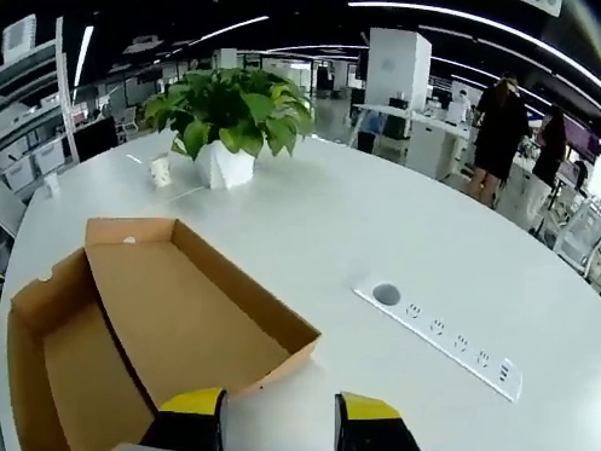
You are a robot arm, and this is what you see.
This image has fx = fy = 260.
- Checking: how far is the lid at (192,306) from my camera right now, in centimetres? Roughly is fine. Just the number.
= 25
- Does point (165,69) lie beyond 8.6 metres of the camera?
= no
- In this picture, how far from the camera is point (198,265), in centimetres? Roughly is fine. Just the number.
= 34
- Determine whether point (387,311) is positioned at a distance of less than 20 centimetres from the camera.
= no
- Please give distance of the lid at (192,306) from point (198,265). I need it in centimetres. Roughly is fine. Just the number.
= 9
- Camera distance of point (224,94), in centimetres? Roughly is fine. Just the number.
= 45
